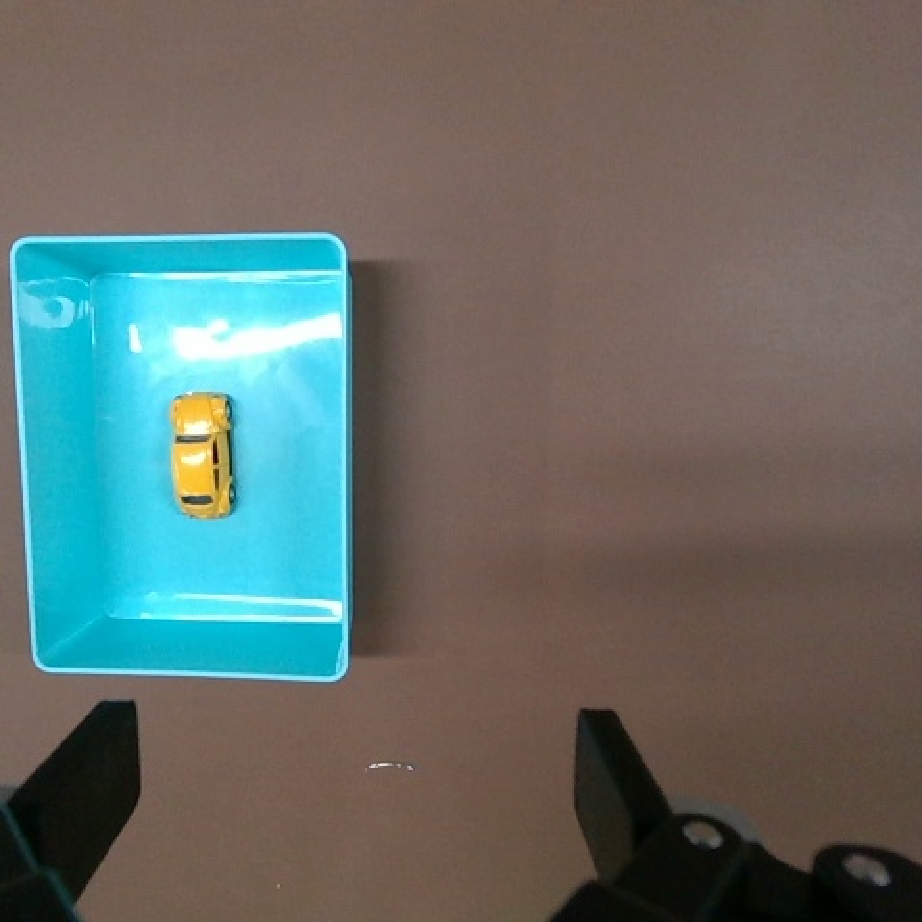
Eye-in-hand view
The yellow beetle car near <200, 417> lies at roughly 60.0 cm from the camera.
The true length of the yellow beetle car near <200, 417>, not its pixel size, is 10.2 cm.
Width-wise, the yellow beetle car near <200, 417> comes in at 4.5 cm.
